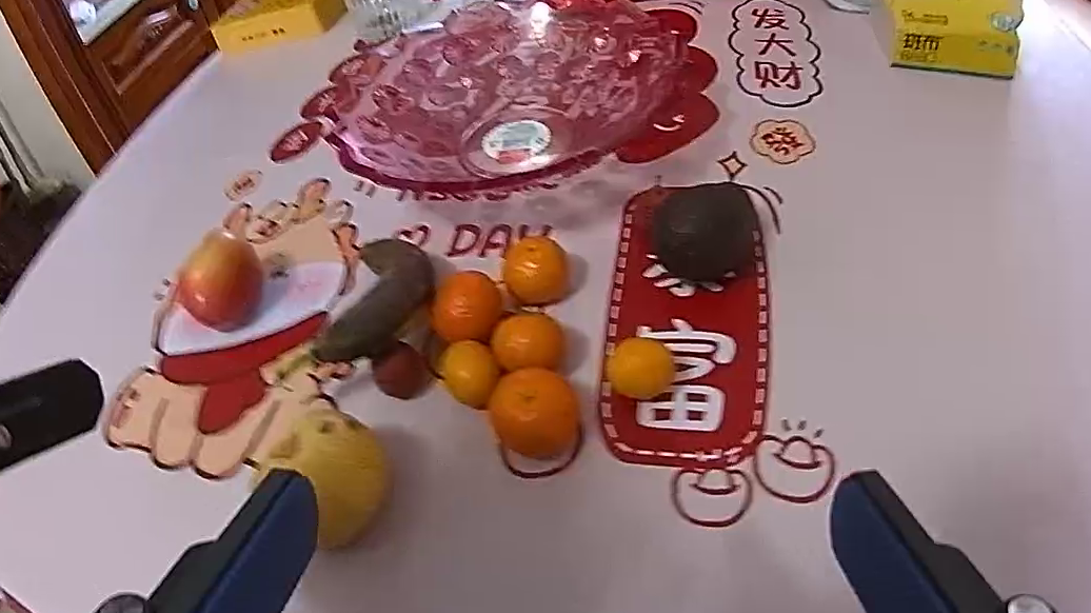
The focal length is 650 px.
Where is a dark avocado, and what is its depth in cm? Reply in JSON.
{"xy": [703, 229], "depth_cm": 35.4}
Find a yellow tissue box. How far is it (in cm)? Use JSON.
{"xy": [294, 11], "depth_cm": 71.9}
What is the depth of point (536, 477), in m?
0.32
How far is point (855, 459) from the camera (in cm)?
30.1
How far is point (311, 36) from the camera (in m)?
0.74
